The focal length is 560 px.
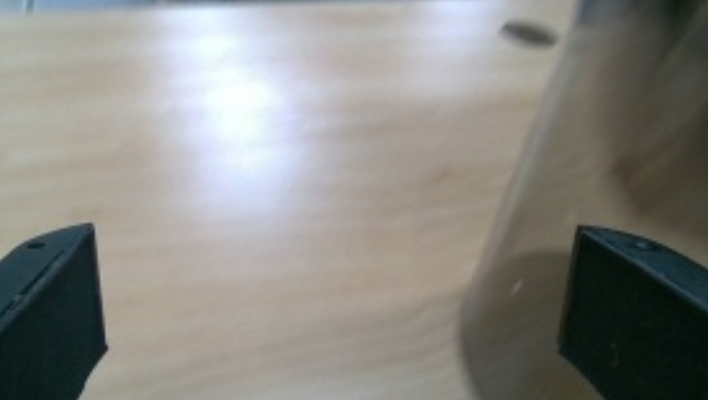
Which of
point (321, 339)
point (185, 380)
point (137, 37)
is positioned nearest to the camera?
point (185, 380)

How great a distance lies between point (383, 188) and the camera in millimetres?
321

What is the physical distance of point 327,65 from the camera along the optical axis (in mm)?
419

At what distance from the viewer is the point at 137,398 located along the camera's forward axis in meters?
0.20

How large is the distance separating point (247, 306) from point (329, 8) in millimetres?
335

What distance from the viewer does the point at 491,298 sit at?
0.23m

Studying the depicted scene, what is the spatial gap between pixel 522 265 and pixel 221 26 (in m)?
0.33

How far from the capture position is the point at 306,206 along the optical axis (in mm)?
298

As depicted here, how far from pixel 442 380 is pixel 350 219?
0.10 metres

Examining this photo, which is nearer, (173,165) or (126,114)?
(173,165)

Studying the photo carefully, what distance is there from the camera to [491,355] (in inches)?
8.98

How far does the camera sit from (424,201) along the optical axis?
0.32 meters

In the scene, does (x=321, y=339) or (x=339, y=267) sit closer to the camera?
(x=321, y=339)

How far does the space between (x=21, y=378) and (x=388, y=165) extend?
0.941 ft

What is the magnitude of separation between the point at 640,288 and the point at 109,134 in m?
0.30

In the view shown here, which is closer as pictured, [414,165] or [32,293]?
[32,293]

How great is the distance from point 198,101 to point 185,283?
6.04 inches

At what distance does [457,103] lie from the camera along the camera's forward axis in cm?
40.8

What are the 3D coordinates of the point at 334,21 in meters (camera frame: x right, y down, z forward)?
(-0.018, -0.151, 0.481)

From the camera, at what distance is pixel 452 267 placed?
0.931ft

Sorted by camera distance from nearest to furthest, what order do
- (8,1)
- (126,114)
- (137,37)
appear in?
(126,114)
(137,37)
(8,1)

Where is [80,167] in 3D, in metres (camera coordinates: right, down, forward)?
(-0.150, -0.018, 0.290)

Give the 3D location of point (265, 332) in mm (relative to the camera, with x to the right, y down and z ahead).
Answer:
(-38, 57, 235)
